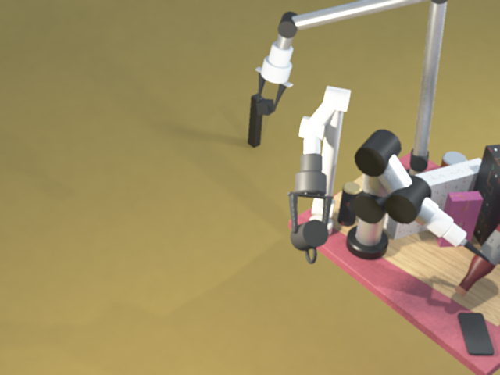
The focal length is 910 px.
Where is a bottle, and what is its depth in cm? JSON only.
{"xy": [481, 264], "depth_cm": 236.4}
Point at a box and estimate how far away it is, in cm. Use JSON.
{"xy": [462, 213], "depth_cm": 254.1}
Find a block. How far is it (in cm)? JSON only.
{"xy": [265, 107], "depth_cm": 275.1}
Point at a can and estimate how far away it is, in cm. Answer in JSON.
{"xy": [347, 205], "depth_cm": 260.4}
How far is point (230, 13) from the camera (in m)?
4.85
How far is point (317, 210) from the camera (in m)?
2.56
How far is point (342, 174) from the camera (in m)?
3.85
